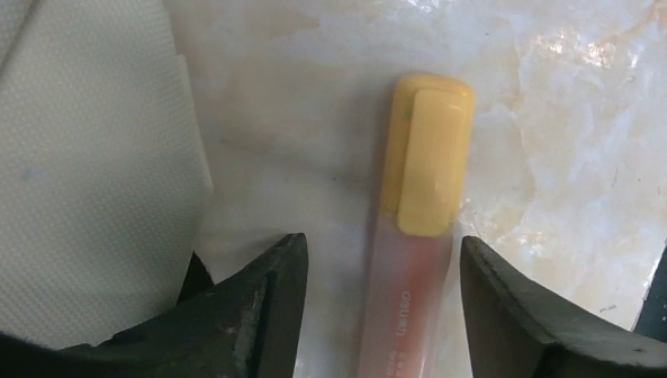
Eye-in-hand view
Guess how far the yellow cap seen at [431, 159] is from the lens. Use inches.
~5.4 inches

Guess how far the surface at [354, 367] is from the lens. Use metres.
~0.160 metres

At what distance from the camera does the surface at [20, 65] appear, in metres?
~0.093 metres

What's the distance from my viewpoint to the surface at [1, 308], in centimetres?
~9.2 centimetres

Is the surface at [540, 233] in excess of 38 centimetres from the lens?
no

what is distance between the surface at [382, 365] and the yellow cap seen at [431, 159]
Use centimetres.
~6.8 centimetres

